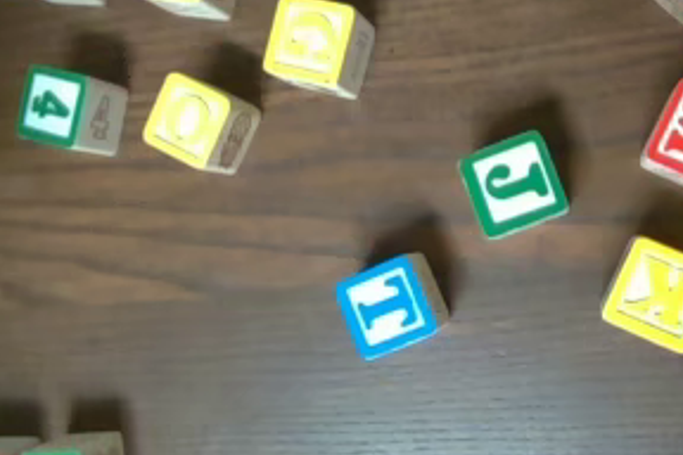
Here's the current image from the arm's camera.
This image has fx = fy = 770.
How wide is the green-framed cube @ (508,174), so I know how far to open the claw? A rough figure will do.
Somewhere near 1 inch.
What depth does the camera see the green-framed cube @ (508,174) at? A rough figure will do.
Maybe 10 inches.
How far back from the lens is the yellow-faced block @ (667,283)? A rough figure will do.
About 10 inches from the camera.
